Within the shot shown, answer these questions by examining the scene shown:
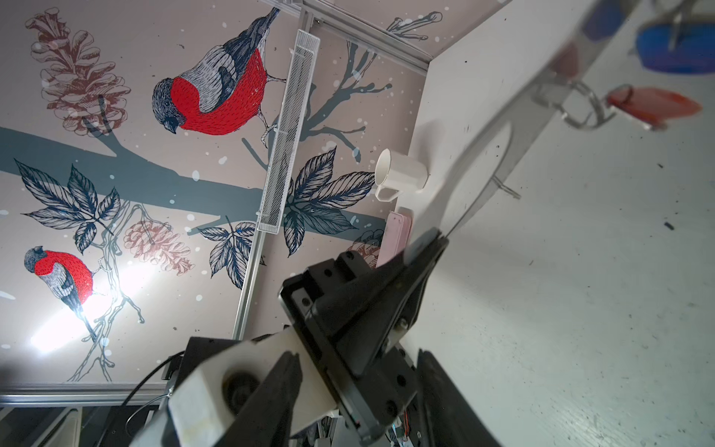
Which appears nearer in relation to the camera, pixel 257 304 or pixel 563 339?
pixel 563 339

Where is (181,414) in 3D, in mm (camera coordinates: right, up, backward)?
(-58, -60, -83)

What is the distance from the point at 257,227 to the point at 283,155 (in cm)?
18.9

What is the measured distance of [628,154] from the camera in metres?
0.264

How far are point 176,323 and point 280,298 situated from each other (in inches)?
28.21

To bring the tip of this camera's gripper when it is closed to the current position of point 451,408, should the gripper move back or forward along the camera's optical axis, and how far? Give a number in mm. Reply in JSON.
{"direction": "back", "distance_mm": 28}

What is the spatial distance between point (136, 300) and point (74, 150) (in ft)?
1.192

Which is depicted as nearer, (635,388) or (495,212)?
(635,388)

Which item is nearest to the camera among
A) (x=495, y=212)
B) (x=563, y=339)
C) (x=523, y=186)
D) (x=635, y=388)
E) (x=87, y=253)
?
(x=635, y=388)

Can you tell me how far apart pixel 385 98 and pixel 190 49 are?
20.41 inches

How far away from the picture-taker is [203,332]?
0.714 m

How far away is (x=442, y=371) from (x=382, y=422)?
69mm

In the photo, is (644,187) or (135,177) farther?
(135,177)

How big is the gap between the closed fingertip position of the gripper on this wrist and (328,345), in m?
0.053

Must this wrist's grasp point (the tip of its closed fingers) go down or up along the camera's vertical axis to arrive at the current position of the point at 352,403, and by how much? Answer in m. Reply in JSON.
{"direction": "down", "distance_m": 0.042}

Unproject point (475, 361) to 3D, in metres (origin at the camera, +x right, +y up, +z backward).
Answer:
(0.185, -0.206, -0.389)

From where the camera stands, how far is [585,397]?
0.259 metres

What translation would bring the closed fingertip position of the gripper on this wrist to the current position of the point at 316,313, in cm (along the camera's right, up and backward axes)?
(-2.2, 0.0, -5.1)

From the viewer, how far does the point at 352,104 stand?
738 millimetres

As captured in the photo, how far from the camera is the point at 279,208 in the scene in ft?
2.188

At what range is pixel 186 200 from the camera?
2.156 feet

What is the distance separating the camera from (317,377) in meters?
0.149

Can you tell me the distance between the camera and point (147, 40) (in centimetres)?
58.7

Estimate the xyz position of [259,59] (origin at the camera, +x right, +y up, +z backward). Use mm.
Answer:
(-254, 393, -655)

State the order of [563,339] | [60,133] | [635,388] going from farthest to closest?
[60,133], [563,339], [635,388]

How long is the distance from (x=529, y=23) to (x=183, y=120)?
755mm

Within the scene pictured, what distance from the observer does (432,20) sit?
2.009ft
